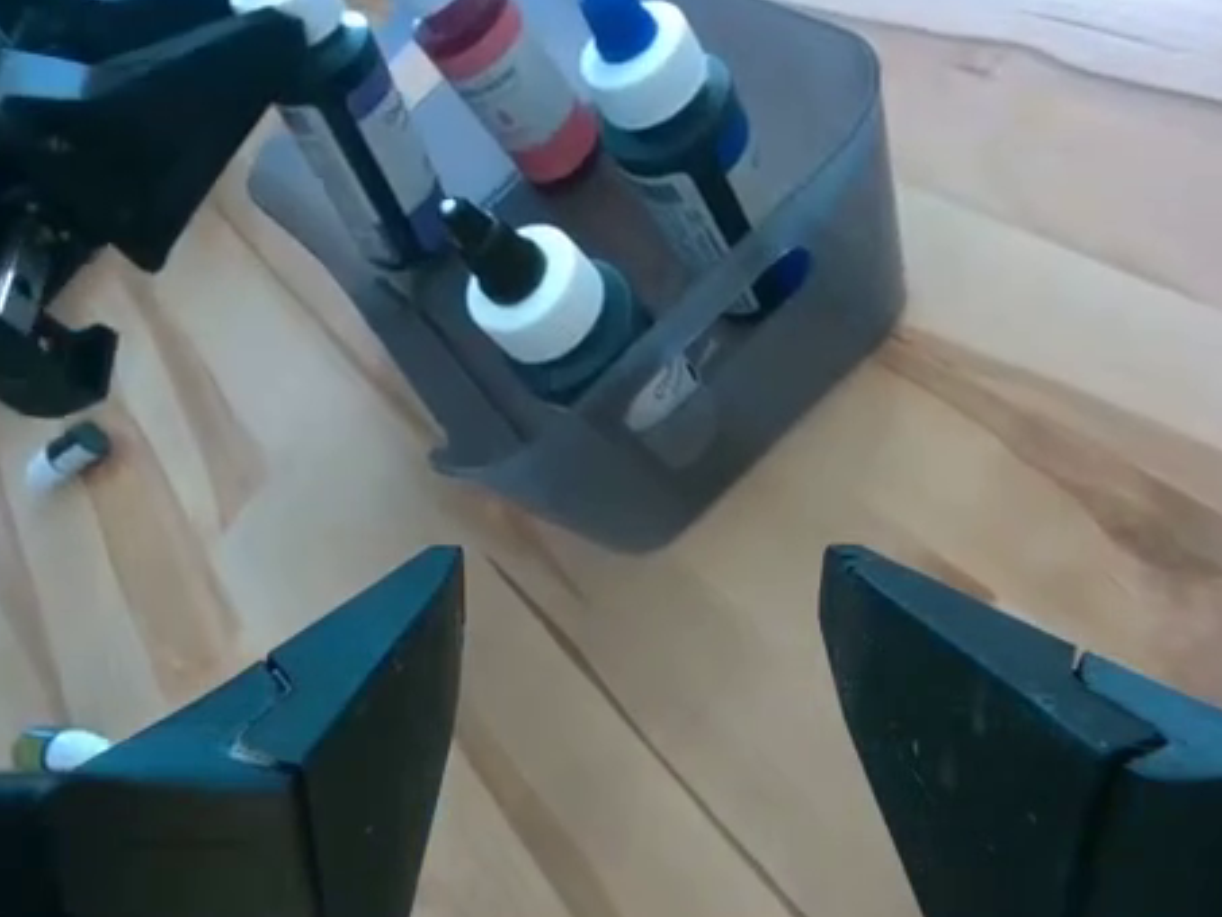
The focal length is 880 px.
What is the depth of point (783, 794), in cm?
21.2
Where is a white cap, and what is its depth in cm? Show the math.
Position in the image: (538, 327)
Edge pixels: (495, 341), (580, 255)
Apparent size = √((580 − 495)² + (341 − 255)²) = 121 px
Physical size ≈ 2.6 cm
Depth = focal length × physical size ÷ apparent size = 880 × 2.6 ÷ 121 = 18.9 cm
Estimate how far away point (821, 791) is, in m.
0.209
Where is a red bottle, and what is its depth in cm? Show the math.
Position in the image: (478, 41)
Edge pixels: (454, 87), (530, 35)
Apparent size = √((530 − 454)² + (87 − 35)²) = 92 px
Physical size ≈ 3.0 cm
Depth = focal length × physical size ÷ apparent size = 880 × 3.0 ÷ 92 = 28.7 cm
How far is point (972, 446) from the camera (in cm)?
22.7
